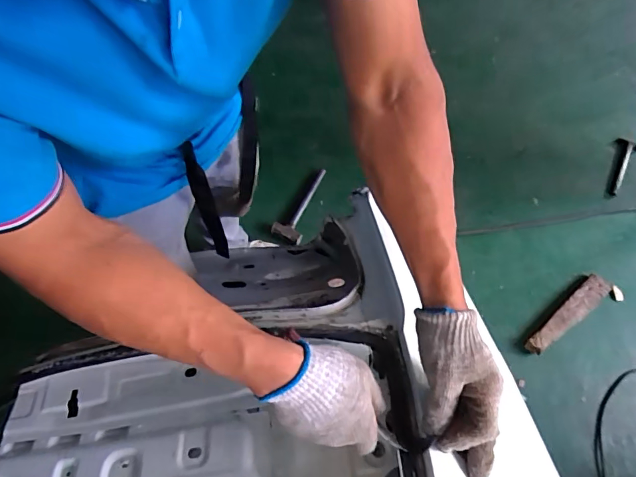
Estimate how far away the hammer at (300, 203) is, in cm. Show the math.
Edges: (319, 169), (292, 245)
Real size parallel to the image plane ≈ 28.1 cm
Size in pixels = √((319 - 292)² + (245 - 169)²) = 81 px
Focal length ≈ 410 px
Distance = focal length × real size / size in pixels = 410 × 28.1 / 81 = 142.2 cm
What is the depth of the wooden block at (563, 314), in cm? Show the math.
Edges: (604, 279), (533, 353)
Real size parallel to the image plane ≈ 32.8 cm
Size in pixels = √((604 - 533)² + (353 - 279)²) = 103 px
Distance = focal length × real size / size in pixels = 410 × 32.8 / 103 = 130.6 cm
